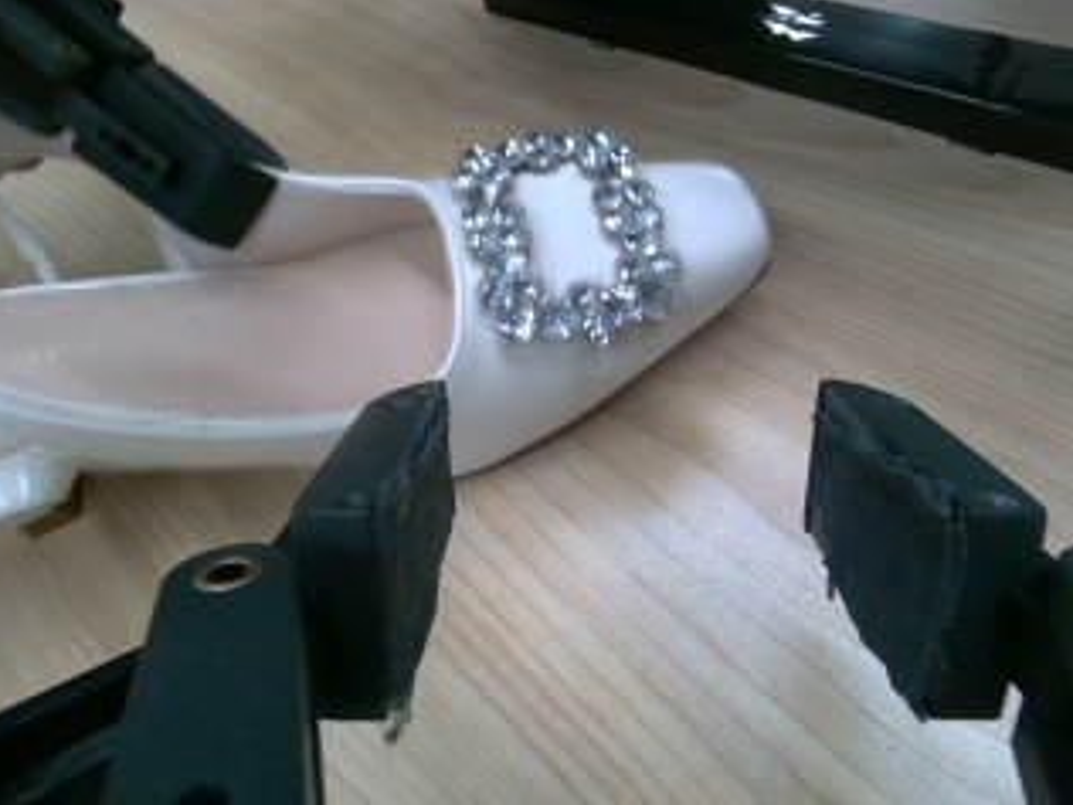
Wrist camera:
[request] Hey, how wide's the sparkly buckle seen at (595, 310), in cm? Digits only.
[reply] 4.0
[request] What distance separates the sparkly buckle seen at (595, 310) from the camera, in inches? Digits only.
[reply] 6.0
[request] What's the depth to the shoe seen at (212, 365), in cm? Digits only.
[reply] 17.8
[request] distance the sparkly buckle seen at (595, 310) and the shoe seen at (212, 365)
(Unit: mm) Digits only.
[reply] 96
